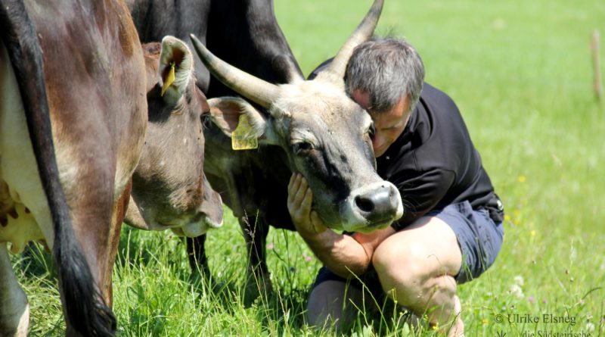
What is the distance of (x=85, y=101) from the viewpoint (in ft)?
18.4

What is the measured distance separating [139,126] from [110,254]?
2.00ft

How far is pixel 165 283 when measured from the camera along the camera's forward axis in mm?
9016

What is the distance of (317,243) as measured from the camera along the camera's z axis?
357 inches

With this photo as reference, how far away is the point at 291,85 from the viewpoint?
1012 cm

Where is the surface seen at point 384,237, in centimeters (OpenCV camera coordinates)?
(46, 39, 955)

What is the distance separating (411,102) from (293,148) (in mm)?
793

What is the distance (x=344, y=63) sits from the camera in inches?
392

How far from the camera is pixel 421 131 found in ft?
30.8

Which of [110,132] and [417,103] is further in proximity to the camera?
[417,103]

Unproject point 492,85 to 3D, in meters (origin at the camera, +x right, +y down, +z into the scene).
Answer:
(4.06, -1.76, 36.25)

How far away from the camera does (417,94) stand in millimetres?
9086

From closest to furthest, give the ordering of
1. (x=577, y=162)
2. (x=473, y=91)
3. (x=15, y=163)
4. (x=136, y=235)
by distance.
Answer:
(x=15, y=163) < (x=136, y=235) < (x=577, y=162) < (x=473, y=91)

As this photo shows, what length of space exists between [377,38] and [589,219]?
8123 mm

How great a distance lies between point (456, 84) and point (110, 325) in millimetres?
30711

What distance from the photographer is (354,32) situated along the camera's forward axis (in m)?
10.4

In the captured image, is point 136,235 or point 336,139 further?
point 136,235

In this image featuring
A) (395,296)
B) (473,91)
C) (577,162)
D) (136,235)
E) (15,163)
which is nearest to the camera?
(15,163)

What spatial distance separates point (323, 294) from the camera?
968 cm

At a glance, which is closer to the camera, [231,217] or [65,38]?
[65,38]

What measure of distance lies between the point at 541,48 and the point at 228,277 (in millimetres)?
41839

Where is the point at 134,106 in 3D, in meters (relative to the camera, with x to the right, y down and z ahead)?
(-0.65, -0.24, 6.60)

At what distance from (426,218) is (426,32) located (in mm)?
47551
